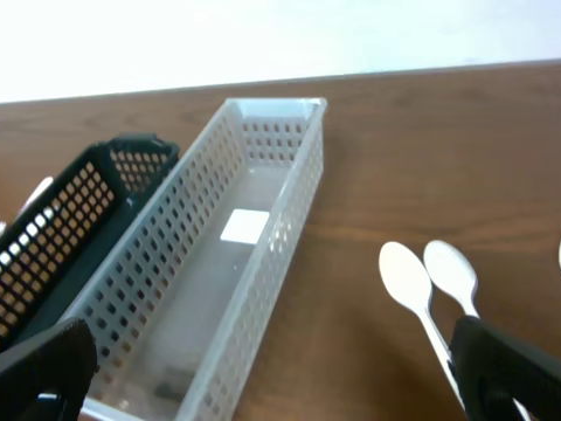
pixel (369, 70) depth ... 60 cm
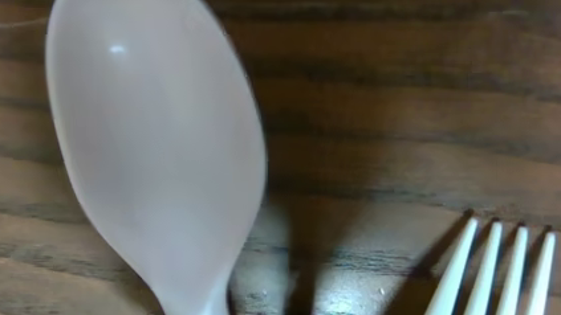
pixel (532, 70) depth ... 7 cm
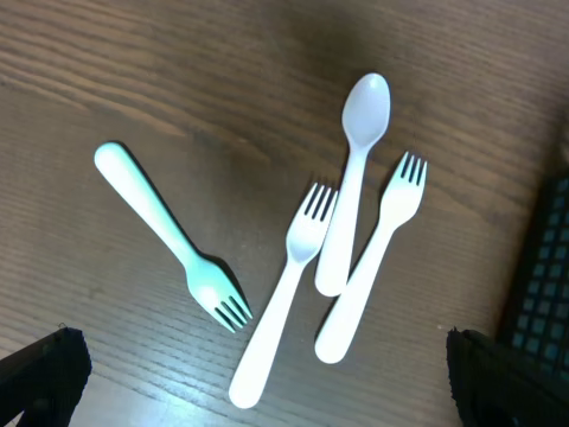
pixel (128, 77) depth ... 27 cm
